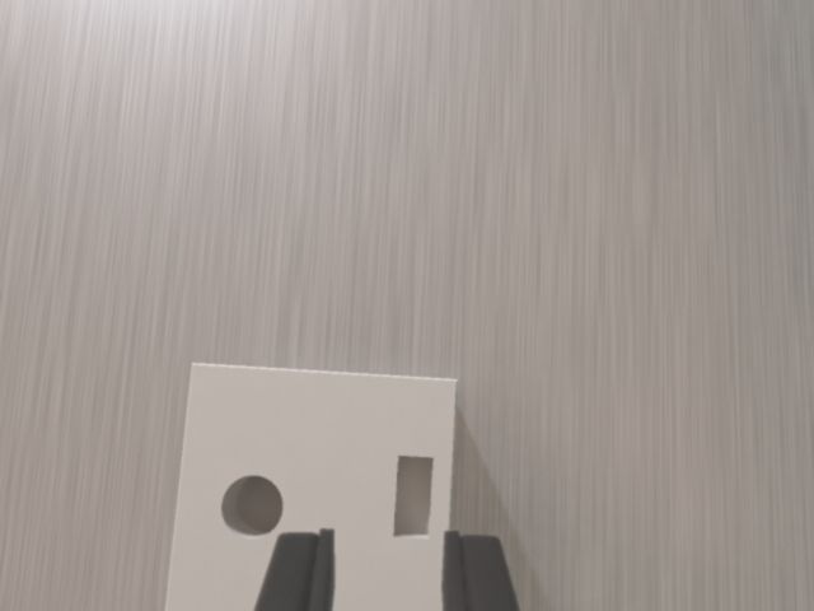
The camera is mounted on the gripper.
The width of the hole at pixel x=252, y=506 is 0.016 meters.
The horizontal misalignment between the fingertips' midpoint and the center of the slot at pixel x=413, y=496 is 0.003 meters.
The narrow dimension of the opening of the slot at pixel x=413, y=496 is 0.009 meters.
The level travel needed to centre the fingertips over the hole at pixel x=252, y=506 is 0.039 meters.
